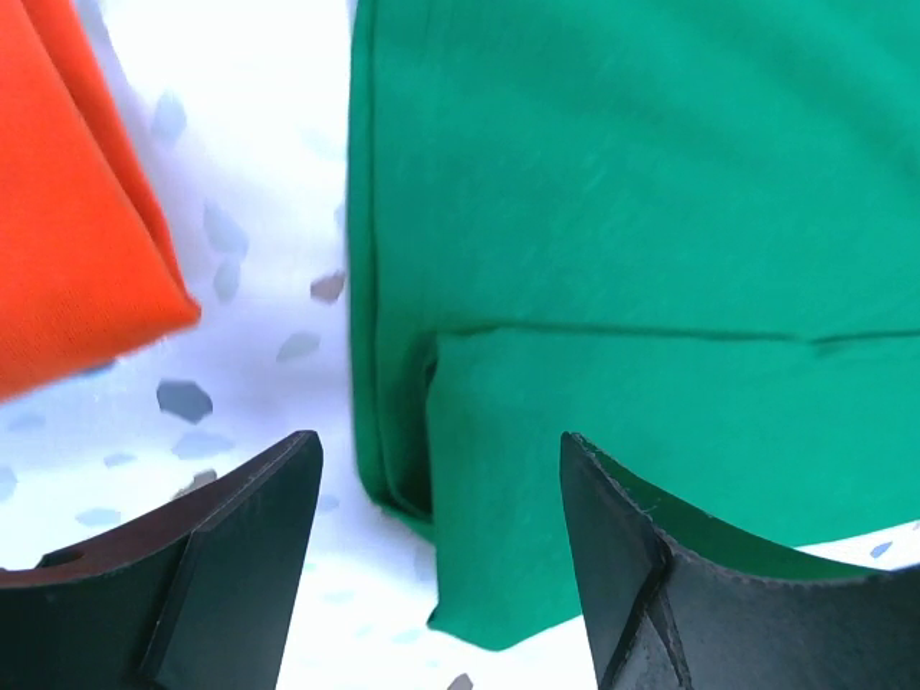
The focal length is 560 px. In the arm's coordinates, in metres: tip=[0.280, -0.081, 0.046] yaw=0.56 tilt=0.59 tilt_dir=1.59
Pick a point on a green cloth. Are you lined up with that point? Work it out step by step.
Green cloth: pixel (634, 286)
Spot straight below the gripper: (404, 388)
Offset right in the picture ≈ 0.085 m
Offset up in the picture ≈ 0.027 m
Picture right, in the arm's axes = (cos(yaw), sin(yaw)) = (cos(0.56), sin(0.56)) = (0.847, 0.531)
Picture up, in the arm's axes = (-sin(yaw), cos(yaw)) = (-0.531, 0.847)
Move = offset right · picture right + offset up · picture up = 0.085 · (0.847, 0.531) + 0.027 · (-0.531, 0.847) = (0.058, 0.068) m
New position = tip + move = (0.280, -0.081) + (0.058, 0.068) = (0.338, -0.013) m
Length of the move = √(0.058² + 0.068²) = 0.089 m
Lined up (within 0.02 m)? 0.089 ≥ 0.02, so no
